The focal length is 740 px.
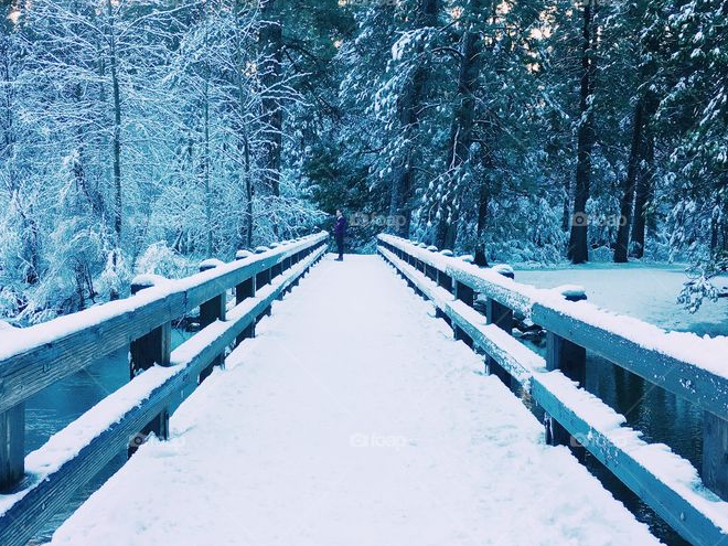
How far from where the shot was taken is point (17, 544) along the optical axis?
2.65 meters

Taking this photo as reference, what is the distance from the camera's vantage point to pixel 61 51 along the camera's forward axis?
23296 mm

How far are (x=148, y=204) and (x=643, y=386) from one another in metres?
15.5

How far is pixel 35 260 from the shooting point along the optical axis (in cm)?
2151

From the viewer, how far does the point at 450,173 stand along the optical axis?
2366cm

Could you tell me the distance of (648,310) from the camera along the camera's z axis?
19.1 m

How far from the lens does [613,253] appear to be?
1484 inches

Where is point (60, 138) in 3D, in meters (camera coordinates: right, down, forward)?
(-8.73, -3.86, 21.35)

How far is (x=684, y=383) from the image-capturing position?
2.82 meters

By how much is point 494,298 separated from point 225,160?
1971 centimetres

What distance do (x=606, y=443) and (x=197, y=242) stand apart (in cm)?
2193

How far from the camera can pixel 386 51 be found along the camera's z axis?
1128 inches

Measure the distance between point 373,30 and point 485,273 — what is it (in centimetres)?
2328

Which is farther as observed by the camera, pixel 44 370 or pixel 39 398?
pixel 39 398

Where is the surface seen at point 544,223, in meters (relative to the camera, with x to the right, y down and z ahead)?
(8.44, -2.32, 34.96)

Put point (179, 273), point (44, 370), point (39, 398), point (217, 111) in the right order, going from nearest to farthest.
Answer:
1. point (44, 370)
2. point (39, 398)
3. point (179, 273)
4. point (217, 111)

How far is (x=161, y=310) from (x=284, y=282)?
8.42 m

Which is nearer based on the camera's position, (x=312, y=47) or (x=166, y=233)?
(x=166, y=233)

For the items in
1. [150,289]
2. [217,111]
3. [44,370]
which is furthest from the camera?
[217,111]

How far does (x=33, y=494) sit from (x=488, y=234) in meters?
24.6

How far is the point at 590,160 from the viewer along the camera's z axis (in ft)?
113

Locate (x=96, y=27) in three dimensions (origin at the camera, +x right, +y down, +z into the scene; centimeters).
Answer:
(-724, -665, 2017)
